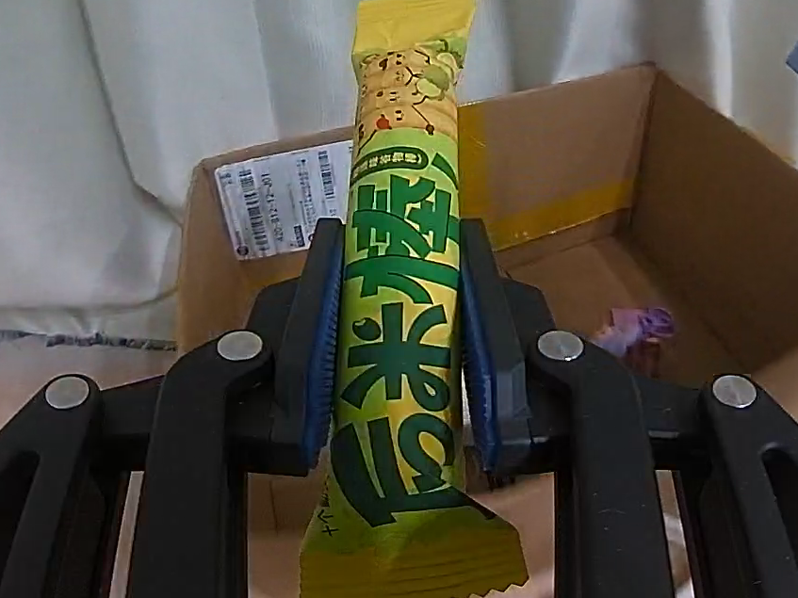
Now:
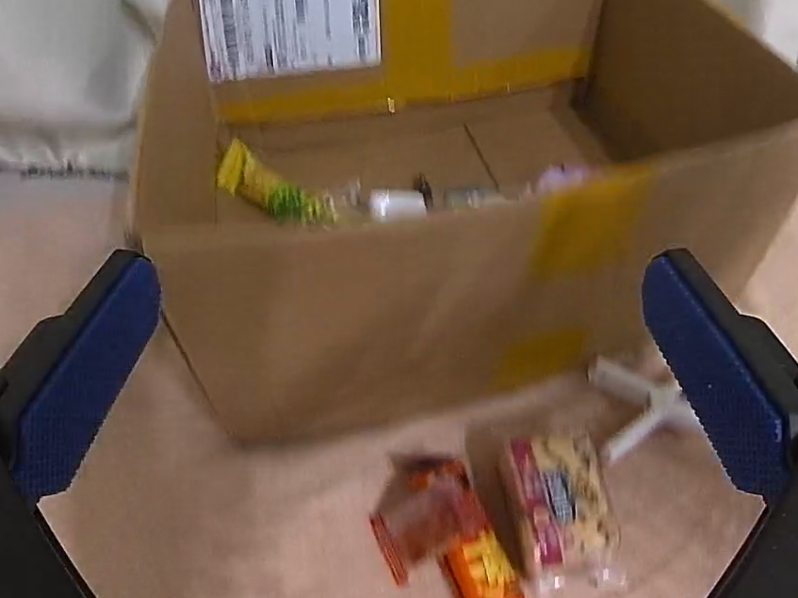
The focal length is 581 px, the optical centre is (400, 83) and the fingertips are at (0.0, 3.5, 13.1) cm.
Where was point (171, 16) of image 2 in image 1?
[191, 204]
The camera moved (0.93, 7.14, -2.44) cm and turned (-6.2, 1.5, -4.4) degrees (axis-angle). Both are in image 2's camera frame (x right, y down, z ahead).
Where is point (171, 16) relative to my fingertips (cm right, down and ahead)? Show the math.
Match in image 1: (191, 204)
Lens distortion: too large to triangulate
Depth ≈ 32.0 cm
Right of the camera ≈ -13.4 cm
Down from the camera ≈ -3.9 cm
From the fingertips = (right, down, depth) - fingertips = (-13.4, -3.9, 32.0) - (0.0, 3.5, 13.1) = (-13.4, -7.4, 18.9) cm
If I closed now, would that point be between the fingertips? no
